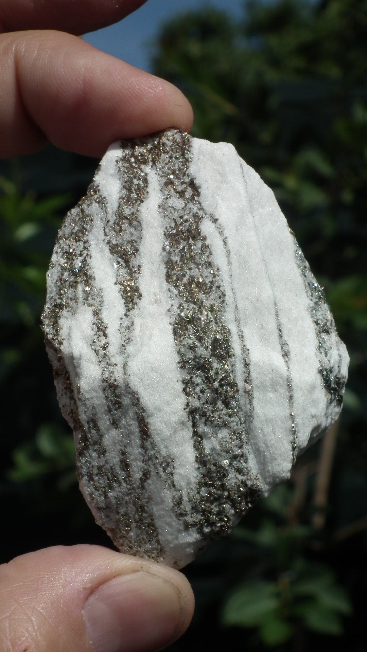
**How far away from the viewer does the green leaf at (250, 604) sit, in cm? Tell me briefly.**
The green leaf at (250, 604) is at a depth of 65.0 cm.

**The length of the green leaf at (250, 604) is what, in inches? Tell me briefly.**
In real life, the green leaf at (250, 604) is about 2.2 in long.

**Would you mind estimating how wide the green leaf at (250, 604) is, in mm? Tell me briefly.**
To fit around the green leaf at (250, 604), the fingers should spread 38 mm.

